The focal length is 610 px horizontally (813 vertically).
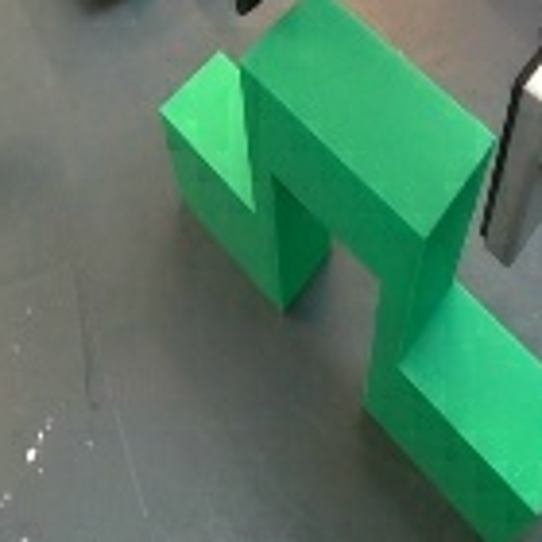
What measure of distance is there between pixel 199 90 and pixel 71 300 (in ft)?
0.265

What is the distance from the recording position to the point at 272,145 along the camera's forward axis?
167 millimetres

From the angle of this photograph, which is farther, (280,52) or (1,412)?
(1,412)

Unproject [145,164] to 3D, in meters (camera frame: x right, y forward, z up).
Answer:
(-0.054, 0.270, 0.035)

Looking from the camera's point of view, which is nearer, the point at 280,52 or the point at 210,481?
the point at 280,52

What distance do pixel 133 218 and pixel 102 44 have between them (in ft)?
0.262

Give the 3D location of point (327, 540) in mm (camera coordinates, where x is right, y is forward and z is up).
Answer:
(19, 208, -68)

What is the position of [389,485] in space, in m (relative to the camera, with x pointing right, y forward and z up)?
(0.042, 0.213, -0.056)

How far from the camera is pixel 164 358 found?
0.236 metres

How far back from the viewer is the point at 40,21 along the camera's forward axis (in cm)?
30.6

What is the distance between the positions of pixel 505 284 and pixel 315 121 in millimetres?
127

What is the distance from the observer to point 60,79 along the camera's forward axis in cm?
29.1

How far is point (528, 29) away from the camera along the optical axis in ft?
0.938

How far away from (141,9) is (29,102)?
0.208 feet

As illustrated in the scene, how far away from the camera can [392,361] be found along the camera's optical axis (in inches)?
7.17

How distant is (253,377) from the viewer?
231mm

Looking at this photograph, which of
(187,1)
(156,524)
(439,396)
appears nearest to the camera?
(439,396)

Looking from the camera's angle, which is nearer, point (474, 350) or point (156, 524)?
point (474, 350)

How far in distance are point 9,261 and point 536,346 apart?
0.692ft

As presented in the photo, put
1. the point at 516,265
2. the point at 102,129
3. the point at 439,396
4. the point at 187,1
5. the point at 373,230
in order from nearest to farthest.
the point at 373,230, the point at 439,396, the point at 516,265, the point at 102,129, the point at 187,1

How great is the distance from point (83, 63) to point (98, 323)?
105mm

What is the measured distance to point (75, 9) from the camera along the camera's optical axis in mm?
308

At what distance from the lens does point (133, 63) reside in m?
0.292
